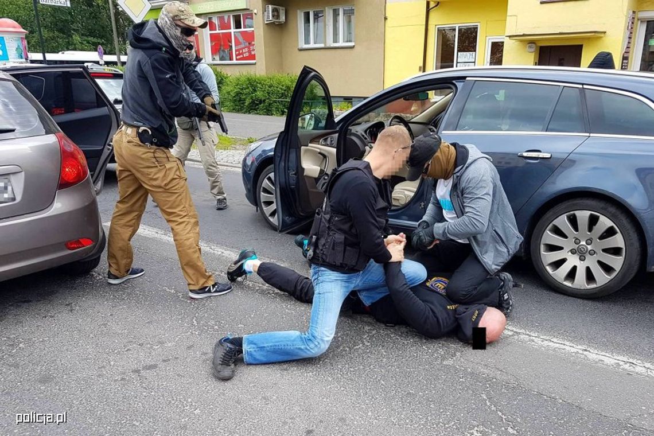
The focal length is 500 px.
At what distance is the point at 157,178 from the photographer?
3391 millimetres

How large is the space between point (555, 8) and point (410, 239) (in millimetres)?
10582

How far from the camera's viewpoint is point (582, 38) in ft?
40.0

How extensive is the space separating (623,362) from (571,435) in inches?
32.5

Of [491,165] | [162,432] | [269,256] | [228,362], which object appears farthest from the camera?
[269,256]

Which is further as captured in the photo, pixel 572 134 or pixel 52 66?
pixel 52 66

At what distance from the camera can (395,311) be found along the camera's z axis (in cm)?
316

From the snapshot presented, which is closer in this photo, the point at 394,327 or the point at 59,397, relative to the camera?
the point at 59,397

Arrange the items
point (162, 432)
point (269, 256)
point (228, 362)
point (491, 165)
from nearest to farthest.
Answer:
point (162, 432), point (228, 362), point (491, 165), point (269, 256)

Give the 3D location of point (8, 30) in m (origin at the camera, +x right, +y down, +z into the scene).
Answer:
(-7.62, -4.49, 11.88)

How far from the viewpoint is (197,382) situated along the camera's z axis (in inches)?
103

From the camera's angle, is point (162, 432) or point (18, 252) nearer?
point (162, 432)

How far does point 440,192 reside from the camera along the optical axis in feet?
11.2

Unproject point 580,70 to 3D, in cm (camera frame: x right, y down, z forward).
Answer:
(188, -109, 368)

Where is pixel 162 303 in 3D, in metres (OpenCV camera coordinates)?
(-1.17, 0.61, 3.52)

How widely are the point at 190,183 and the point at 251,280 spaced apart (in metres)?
3.79

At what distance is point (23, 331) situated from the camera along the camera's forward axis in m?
3.14

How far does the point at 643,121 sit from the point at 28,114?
414 cm

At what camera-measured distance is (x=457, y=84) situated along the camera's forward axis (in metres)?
4.01

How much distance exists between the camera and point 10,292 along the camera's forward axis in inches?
144

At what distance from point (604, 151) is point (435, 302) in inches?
61.3

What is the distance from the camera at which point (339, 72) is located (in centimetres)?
1820

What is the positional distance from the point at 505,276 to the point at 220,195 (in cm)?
376
